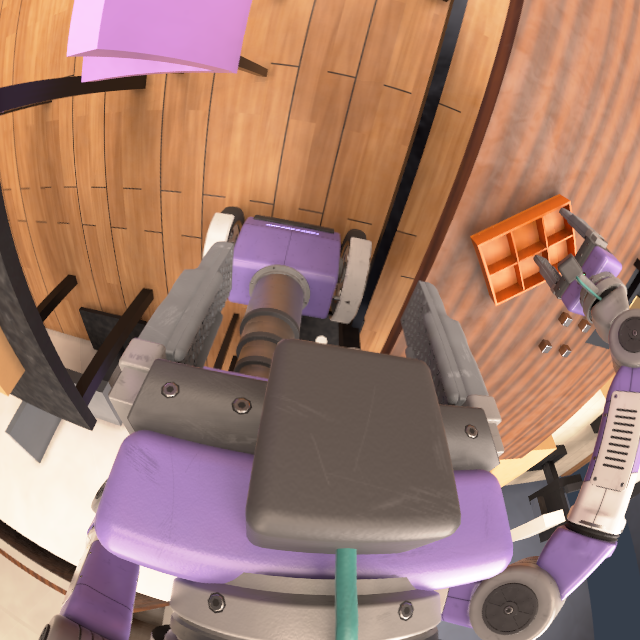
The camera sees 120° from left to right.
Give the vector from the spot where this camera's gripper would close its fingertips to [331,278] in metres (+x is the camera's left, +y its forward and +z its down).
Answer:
(-0.034, 0.779, -0.109)

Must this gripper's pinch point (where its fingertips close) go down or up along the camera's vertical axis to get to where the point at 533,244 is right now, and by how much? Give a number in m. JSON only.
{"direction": "up", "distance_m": 0.106}

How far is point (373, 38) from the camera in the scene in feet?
2.346

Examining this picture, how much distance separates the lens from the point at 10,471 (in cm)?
89.6

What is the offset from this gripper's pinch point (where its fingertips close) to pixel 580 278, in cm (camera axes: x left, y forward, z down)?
(-29.4, 10.0, -2.8)

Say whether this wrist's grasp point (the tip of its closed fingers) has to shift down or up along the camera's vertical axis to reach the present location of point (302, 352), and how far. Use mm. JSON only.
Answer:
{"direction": "down", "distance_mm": 25}

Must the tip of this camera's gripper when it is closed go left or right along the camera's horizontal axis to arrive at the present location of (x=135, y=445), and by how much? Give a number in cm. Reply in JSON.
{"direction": "left", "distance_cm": 4.0}

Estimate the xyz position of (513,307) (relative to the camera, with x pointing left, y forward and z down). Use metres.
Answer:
(-0.369, 0.504, -0.024)

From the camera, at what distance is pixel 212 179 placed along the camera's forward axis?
3.526 ft

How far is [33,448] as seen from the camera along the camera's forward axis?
98.2 cm

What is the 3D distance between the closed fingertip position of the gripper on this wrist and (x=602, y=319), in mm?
330

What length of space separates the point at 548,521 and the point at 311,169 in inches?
119.38

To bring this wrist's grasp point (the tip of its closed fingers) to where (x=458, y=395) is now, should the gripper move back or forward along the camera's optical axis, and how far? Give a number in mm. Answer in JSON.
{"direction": "back", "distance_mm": 60}

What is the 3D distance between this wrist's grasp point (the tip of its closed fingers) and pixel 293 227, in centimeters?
93.0

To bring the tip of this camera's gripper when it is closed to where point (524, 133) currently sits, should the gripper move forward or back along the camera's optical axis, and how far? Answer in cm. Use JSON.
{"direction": "forward", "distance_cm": 15.1}

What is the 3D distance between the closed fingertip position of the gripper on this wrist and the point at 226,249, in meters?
0.052

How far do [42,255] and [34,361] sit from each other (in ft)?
3.682

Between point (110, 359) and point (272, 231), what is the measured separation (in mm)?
876

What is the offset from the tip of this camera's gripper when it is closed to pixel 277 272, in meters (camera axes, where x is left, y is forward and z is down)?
(0.128, 0.742, -0.122)

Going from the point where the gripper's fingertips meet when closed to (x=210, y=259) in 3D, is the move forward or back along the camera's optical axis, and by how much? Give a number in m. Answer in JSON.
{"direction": "back", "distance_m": 0.030}
